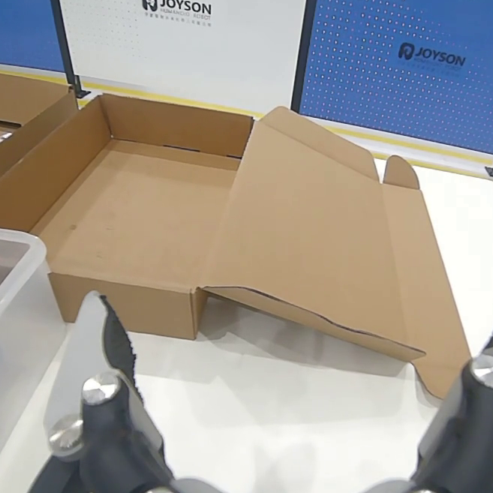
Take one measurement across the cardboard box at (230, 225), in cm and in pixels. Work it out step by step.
Real size ≈ 48.3 cm
Edge pixels: (2, 178), (444, 269)
Apparent size = √((444 - 2)² + (269 - 178)²) = 451 px
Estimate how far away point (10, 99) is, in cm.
47.3
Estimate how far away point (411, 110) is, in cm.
235.4
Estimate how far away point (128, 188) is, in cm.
44.5
